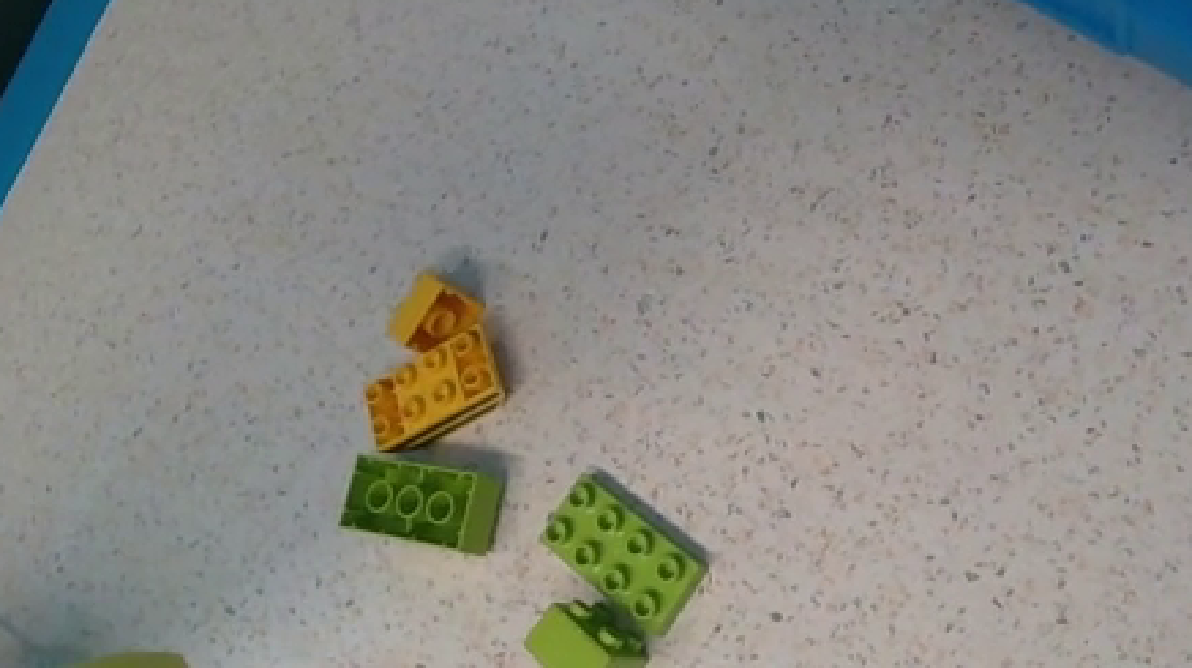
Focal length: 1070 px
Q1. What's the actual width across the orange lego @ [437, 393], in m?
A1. approximately 0.032 metres

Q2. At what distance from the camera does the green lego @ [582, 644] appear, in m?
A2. approximately 0.374 metres

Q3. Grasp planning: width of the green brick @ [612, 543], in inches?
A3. approximately 1.2 inches

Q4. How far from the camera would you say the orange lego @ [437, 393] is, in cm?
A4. approximately 44.7 centimetres

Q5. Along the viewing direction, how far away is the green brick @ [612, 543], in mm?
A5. approximately 406 millimetres

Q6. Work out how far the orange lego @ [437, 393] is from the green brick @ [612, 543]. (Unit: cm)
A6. approximately 10.2 centimetres

